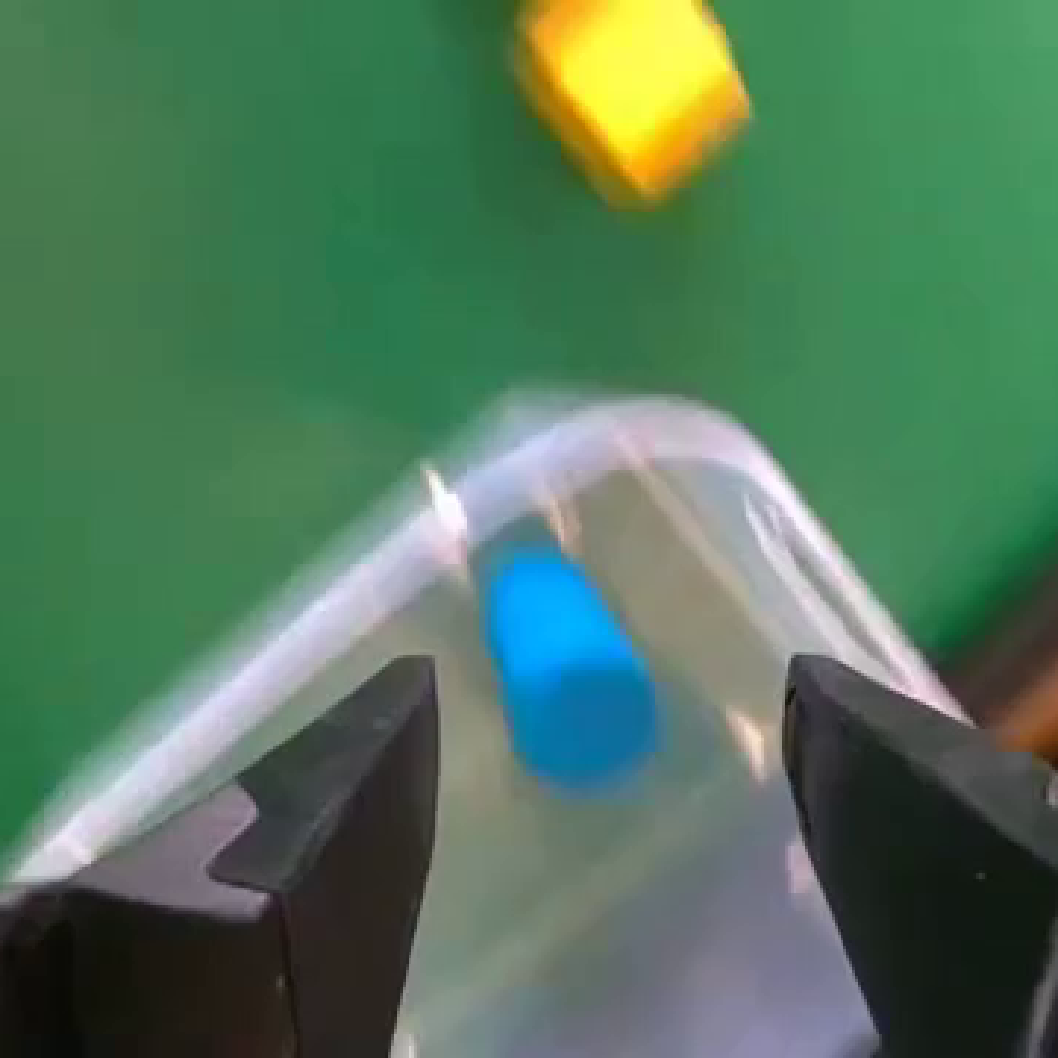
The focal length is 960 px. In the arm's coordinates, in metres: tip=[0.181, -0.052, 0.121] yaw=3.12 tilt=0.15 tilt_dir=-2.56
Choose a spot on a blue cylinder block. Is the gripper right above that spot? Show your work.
Blue cylinder block: at (562, 674)
Spot straight below the gripper: (507, 466)
Error right in the image ~ 0.004 m
Error up in the image ~ -0.028 m
Image right, in the arm's axes = (cos(yaw), sin(yaw)) = (cos(3.12), sin(3.12)) = (-1.000, 0.022)
Image up, in the arm's axes = (-sin(yaw), cos(yaw)) = (-0.022, -1.000)
Move = error right * image right + error up * image up = 0.004 * (-1.000, 0.022) + (-0.028) * (-0.022, -1.000) = (-0.003, 0.028) m
Target = tip + move = (0.181, -0.052) + (-0.003, 0.028) = (0.178, -0.024) m
Length of the move = sqrt((-0.003)**2 + 0.028**2) = 0.028 m
Lined up (within 0.02 m)? 0.028 >= 0.02, so no
